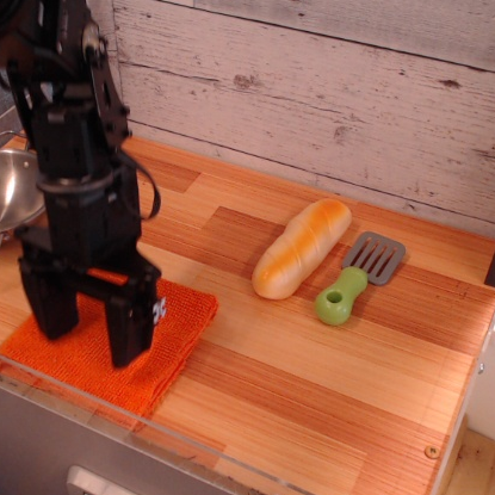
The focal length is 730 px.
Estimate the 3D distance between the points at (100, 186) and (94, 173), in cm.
0.8
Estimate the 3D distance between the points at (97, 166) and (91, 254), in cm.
4.7
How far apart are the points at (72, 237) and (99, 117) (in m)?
0.069
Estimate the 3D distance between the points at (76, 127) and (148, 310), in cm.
10.1
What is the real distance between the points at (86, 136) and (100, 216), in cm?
4.7
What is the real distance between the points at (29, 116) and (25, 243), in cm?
8.9
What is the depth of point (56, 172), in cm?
36.8
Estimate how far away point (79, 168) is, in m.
0.364
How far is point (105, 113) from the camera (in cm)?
35.5
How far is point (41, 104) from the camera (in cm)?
37.8
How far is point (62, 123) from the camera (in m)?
0.353
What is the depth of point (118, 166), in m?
0.388
